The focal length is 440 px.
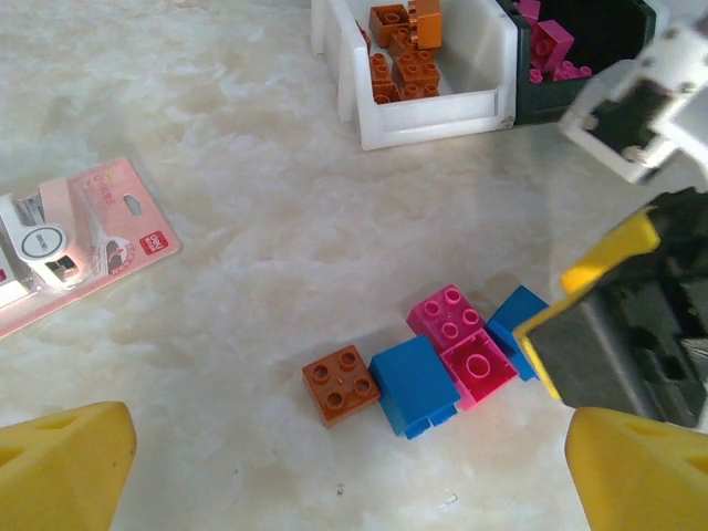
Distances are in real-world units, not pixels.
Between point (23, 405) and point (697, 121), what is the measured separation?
1.046ft

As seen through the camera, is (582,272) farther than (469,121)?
No

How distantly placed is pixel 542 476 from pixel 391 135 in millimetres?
230

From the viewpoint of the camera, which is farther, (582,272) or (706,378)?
(582,272)

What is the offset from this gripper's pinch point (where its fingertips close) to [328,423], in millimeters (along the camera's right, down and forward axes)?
(-10, 44, 129)

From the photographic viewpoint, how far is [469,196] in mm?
325

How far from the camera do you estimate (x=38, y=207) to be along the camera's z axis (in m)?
0.260

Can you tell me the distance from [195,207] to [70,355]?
0.120m

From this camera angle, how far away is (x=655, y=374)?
15.5 cm

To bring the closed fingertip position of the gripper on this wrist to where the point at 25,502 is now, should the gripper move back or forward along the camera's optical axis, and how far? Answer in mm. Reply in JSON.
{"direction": "back", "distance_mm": 29}

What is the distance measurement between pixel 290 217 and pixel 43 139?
19.8 centimetres

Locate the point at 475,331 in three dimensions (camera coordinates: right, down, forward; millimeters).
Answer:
(73, 35, 248)

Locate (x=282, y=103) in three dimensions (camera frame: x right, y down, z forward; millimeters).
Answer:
(-53, -137, 360)

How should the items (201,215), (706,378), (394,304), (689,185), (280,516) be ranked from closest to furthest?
(706,378), (280,516), (394,304), (201,215), (689,185)

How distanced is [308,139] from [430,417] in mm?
227

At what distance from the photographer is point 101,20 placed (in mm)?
398

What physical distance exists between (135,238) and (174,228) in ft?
0.081

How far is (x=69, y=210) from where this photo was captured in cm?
25.9

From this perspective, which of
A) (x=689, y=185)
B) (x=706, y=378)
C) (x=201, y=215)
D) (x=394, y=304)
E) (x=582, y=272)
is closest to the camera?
(x=706, y=378)

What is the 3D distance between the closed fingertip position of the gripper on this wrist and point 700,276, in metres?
0.121

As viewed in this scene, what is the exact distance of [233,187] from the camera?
312mm

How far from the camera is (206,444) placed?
0.740 feet

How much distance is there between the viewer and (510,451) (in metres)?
0.235

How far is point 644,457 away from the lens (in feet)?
0.234

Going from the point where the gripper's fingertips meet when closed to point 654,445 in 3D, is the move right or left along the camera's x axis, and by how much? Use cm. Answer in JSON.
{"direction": "right", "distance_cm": 5.1}

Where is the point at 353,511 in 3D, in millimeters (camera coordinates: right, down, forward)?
(3, 121, 215)

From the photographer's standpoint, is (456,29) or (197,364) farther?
(456,29)
